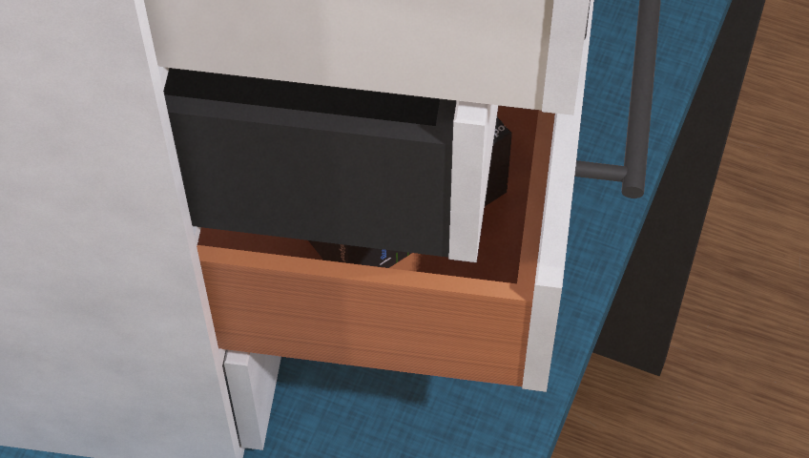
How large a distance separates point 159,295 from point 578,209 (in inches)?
13.65

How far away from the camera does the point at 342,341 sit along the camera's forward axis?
86.5 centimetres

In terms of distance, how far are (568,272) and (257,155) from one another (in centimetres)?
37.3

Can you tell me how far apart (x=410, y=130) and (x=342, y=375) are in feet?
1.143

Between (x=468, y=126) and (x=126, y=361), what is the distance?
0.912 feet

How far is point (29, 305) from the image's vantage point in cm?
84.5

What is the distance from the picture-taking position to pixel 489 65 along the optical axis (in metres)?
0.651

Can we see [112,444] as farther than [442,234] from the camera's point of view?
Yes

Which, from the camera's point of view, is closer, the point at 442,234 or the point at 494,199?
the point at 442,234

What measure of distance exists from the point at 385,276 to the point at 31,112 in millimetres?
191

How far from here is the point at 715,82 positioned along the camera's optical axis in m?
1.496

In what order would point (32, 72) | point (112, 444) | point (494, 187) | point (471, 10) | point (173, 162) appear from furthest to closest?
1. point (112, 444)
2. point (494, 187)
3. point (173, 162)
4. point (32, 72)
5. point (471, 10)

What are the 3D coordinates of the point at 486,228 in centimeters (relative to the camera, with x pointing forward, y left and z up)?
(92.2, -4.2, 0.0)

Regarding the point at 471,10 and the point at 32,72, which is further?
the point at 32,72

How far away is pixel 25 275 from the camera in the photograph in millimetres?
817

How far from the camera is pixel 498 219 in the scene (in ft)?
3.034

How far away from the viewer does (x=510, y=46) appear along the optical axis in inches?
25.14

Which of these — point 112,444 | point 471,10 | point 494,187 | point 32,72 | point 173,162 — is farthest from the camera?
point 112,444

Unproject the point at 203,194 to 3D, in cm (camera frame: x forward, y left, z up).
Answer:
(76.1, 8.6, 1.5)

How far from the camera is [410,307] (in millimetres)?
824

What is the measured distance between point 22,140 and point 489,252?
28.5 centimetres

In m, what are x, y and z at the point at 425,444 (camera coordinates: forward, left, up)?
(1.006, -0.012, -0.121)

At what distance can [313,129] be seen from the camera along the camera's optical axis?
0.705 metres
